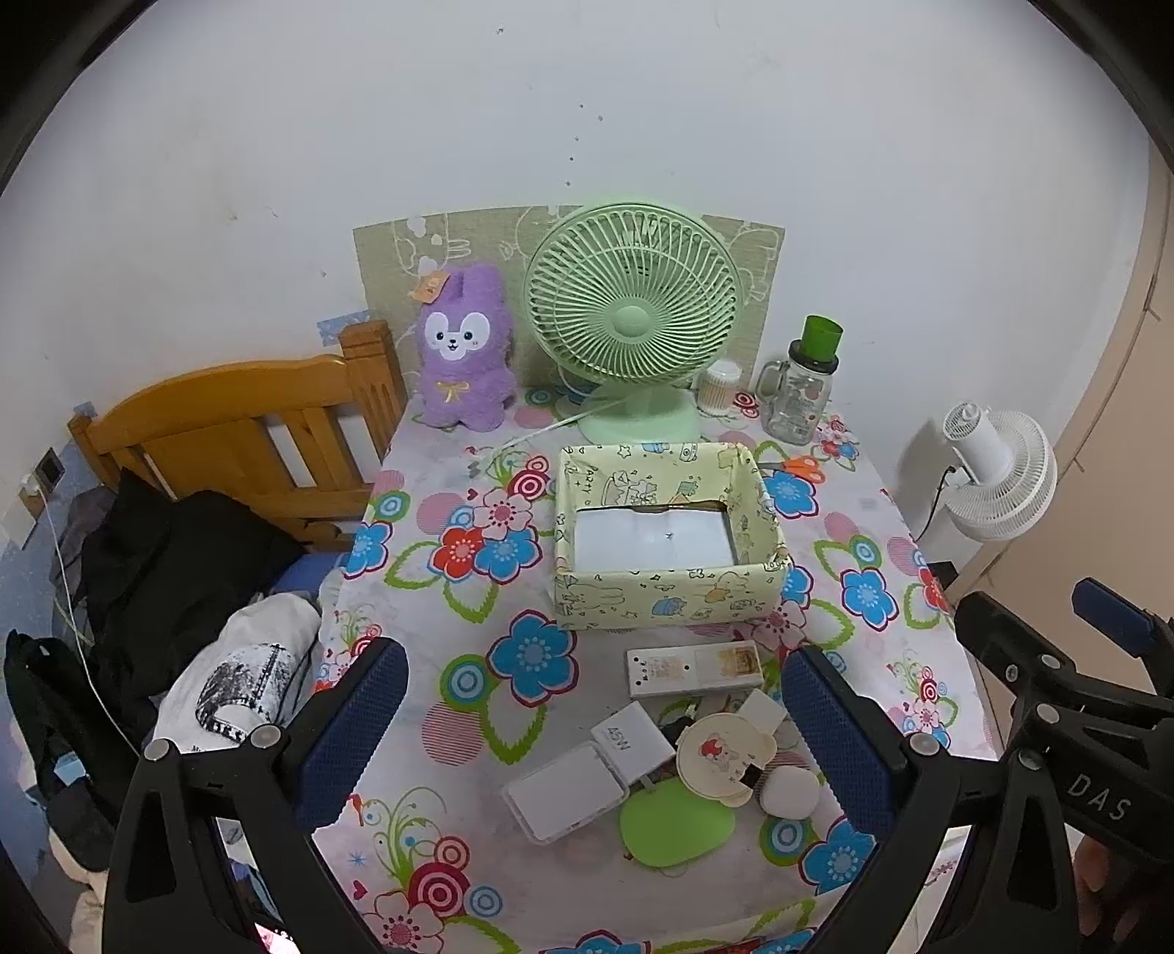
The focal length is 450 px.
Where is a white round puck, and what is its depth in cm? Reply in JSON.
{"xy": [789, 793], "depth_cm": 29.5}
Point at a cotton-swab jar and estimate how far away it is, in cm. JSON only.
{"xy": [717, 386], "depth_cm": 61.4}
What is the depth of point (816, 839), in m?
0.275
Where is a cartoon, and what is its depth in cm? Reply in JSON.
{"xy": [725, 754], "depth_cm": 31.2}
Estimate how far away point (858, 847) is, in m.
0.262
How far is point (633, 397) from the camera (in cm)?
58.8
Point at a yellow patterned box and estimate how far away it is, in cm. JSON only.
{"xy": [665, 595], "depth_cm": 36.5}
